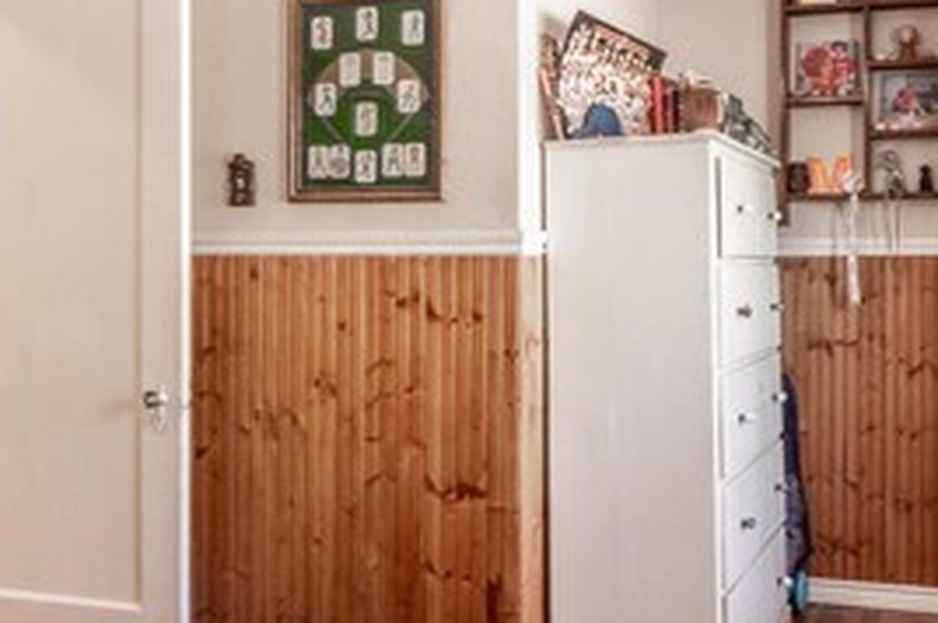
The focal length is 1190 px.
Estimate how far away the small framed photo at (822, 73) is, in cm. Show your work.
Edge pixels: (793, 69), (859, 69)
Real size: about 22.9 cm
Apparent size = 859 - 793 = 66 px
Depth = focal length * real size / apparent size = 1190 * 22.9 / 66 = 412.9 cm
